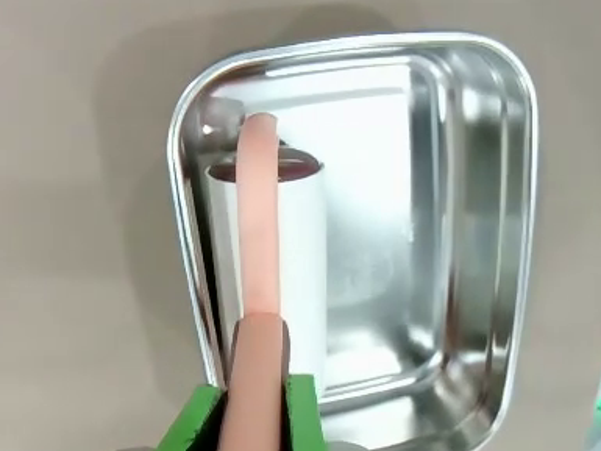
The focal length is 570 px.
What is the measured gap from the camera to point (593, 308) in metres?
0.303

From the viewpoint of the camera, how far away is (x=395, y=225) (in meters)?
0.254

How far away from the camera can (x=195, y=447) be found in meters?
0.119

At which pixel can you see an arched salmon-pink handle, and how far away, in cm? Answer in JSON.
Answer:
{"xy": [258, 392], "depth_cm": 13.8}

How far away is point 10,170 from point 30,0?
0.069 meters

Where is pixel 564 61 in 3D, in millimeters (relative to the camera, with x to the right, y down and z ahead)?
(127, -79, 245)

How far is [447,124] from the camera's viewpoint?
235mm

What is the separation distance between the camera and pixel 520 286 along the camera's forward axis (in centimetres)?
21.1

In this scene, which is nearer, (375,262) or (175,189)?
(175,189)

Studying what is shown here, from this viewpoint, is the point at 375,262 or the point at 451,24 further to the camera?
the point at 375,262

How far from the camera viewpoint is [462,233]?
0.247 m

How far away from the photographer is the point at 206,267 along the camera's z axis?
0.187m

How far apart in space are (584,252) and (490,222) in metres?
0.101

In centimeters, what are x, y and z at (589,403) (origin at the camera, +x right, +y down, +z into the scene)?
(19.6, 11.5, 33.3)

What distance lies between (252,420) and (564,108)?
0.215m

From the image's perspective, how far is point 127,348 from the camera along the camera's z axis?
24.7cm

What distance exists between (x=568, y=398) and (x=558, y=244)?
0.116m

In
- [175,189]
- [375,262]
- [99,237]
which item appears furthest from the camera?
[375,262]
